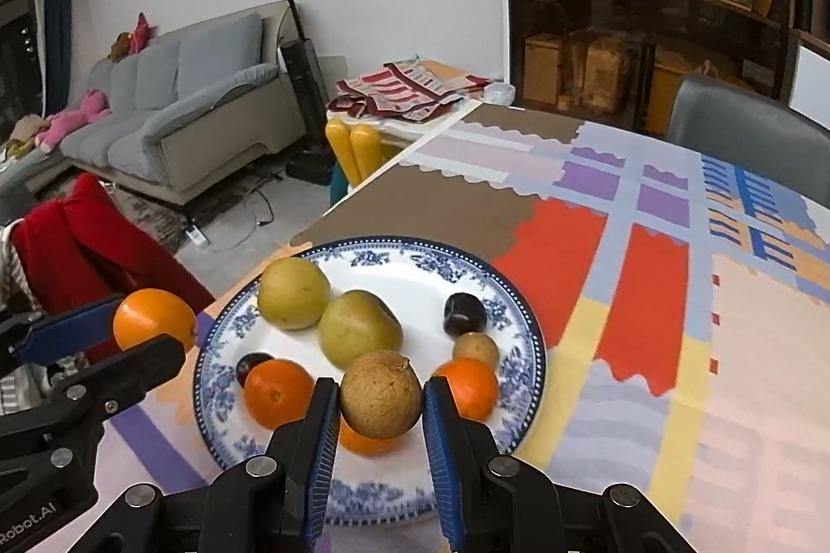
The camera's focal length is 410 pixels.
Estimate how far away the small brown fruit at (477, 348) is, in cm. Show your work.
True span ≈ 2.7 cm
Opposite edges: (455, 341), (499, 356)
Span in the image = √((499 − 455)² + (356 − 341)²) = 46 px
Depth = focal length × true span ÷ span in the image = 410 × 2.7 ÷ 46 = 24.1 cm
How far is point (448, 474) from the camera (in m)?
0.079
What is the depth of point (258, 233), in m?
1.710
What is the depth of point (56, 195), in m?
2.544
